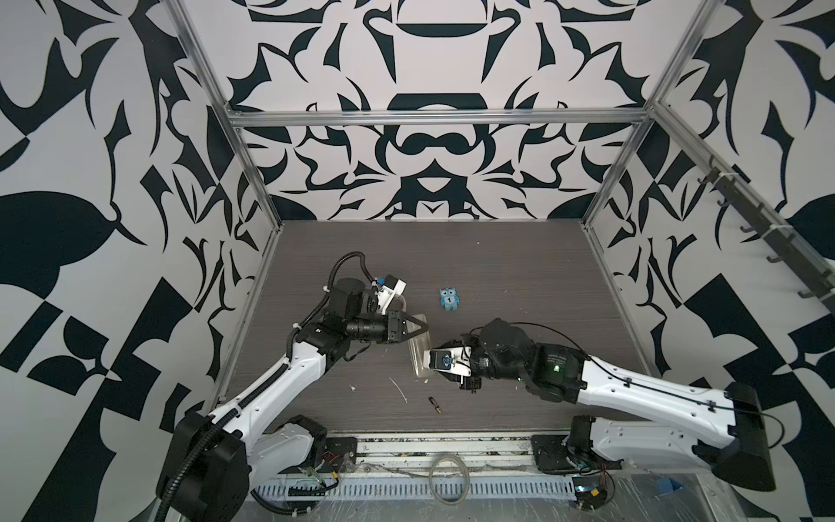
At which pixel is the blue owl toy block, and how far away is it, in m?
(449, 297), 1.004 m
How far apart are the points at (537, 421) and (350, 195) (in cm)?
90.1
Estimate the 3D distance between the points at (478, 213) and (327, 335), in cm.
82.8
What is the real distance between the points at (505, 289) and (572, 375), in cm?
54.4
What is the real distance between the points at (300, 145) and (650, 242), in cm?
108.4
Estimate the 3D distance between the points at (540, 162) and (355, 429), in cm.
96.0
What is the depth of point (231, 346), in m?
0.97
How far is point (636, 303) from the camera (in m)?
1.03
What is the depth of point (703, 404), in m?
0.44
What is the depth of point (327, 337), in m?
0.62
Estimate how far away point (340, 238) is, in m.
1.24
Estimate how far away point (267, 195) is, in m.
1.17
